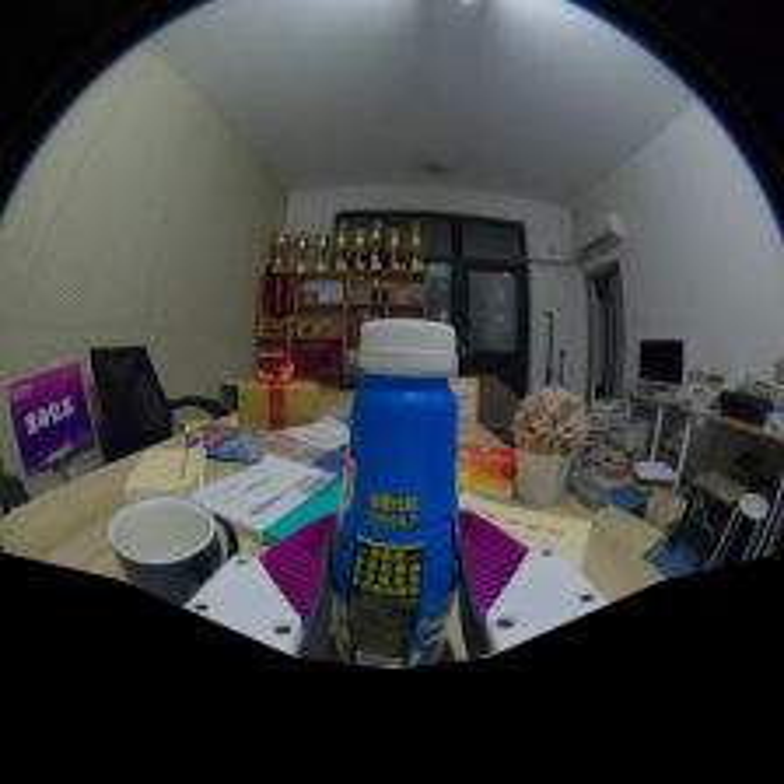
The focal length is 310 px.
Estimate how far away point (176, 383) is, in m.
1.85
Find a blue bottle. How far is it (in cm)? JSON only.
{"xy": [400, 474], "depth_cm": 9.1}
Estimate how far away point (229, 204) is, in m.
2.10
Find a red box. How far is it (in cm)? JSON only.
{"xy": [278, 397], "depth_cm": 77.8}
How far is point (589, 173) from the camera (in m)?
2.18
